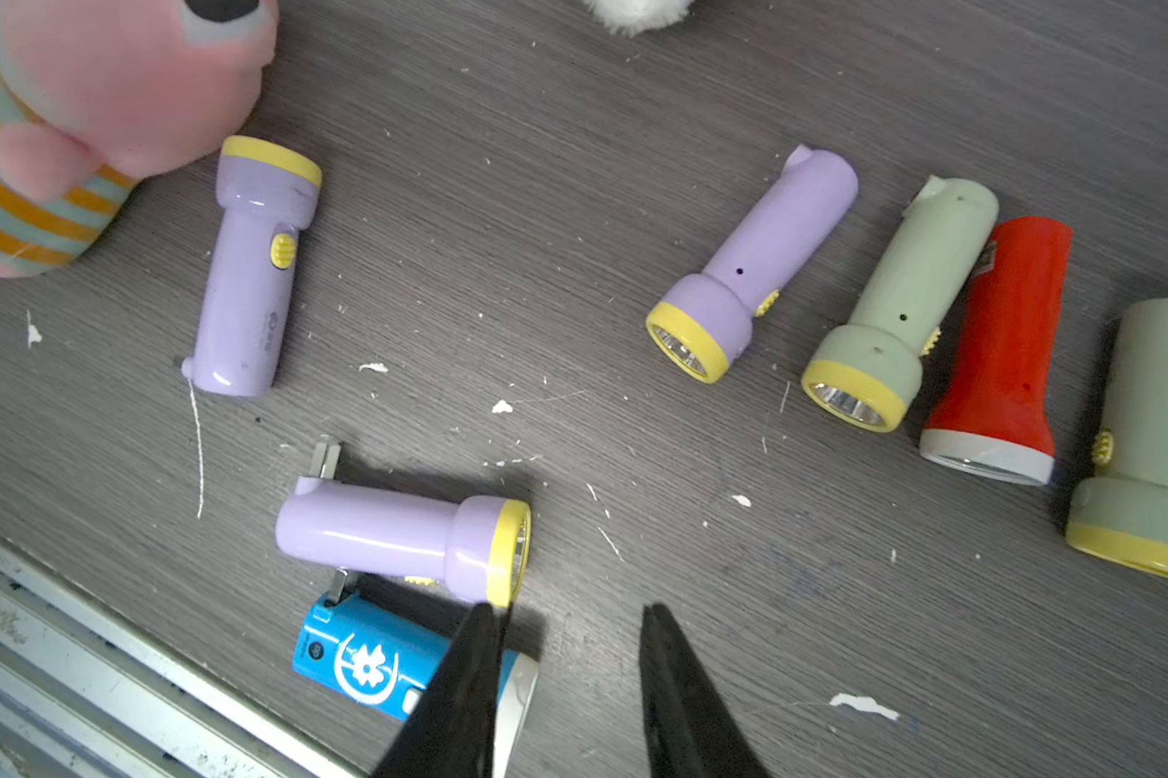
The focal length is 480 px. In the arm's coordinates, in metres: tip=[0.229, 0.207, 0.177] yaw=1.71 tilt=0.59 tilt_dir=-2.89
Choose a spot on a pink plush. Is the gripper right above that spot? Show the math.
Pink plush: at (134, 33)
Going straight down, the gripper lands at: (605, 493)
Gap right in the image ≈ -0.203 m
Gap up in the image ≈ 0.191 m
Image right, in the arm's axes = (cos(yaw), sin(yaw)) = (cos(1.71), sin(1.71)) = (-0.139, 0.990)
Image up, in the arm's axes = (-sin(yaw), cos(yaw)) = (-0.990, -0.139)
Move = gap right * image right + gap up * image up = -0.203 * (-0.139, 0.990) + 0.191 * (-0.990, -0.139) = (-0.161, -0.228) m
Goal = tip + move = (0.229, 0.207) + (-0.161, -0.228) = (0.068, -0.021) m
Length of the move = sqrt((-0.161)^2 + (-0.228)^2) = 0.279 m
Lined up (within 0.02 m)? 0.279 >= 0.02, so no
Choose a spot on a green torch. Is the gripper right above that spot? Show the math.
Green torch: at (862, 377)
Going straight down, the gripper lands at: (605, 493)
Gap right in the image ≈ 0.115 m
Gap up in the image ≈ 0.055 m
Image right, in the arm's axes = (cos(yaw), sin(yaw)) = (cos(1.71), sin(1.71)) = (-0.139, 0.990)
Image up, in the arm's axes = (-sin(yaw), cos(yaw)) = (-0.990, -0.139)
Move = gap right * image right + gap up * image up = 0.115 * (-0.139, 0.990) + 0.055 * (-0.990, -0.139) = (-0.070, 0.106) m
Goal = tip + move = (0.229, 0.207) + (-0.070, 0.106) = (0.159, 0.313) m
Length of the move = sqrt((-0.070)^2 + 0.106^2) = 0.127 m
Lined up (within 0.02 m)? 0.127 >= 0.02, so no
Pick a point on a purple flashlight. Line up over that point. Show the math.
Purple flashlight: at (267, 177)
Going straight down, the gripper lands at: (605, 493)
Gap right in the image ≈ -0.169 m
Gap up in the image ≈ 0.148 m
Image right, in the arm's axes = (cos(yaw), sin(yaw)) = (cos(1.71), sin(1.71)) = (-0.139, 0.990)
Image up, in the arm's axes = (-sin(yaw), cos(yaw)) = (-0.990, -0.139)
Move = gap right * image right + gap up * image up = -0.169 * (-0.139, 0.990) + 0.148 * (-0.990, -0.139) = (-0.123, -0.188) m
Goal = tip + move = (0.229, 0.207) + (-0.123, -0.188) = (0.106, 0.019) m
Length of the move = sqrt((-0.123)^2 + (-0.188)^2) = 0.225 m
Already lined up (within 0.02 m)? 0.225 >= 0.02, so no
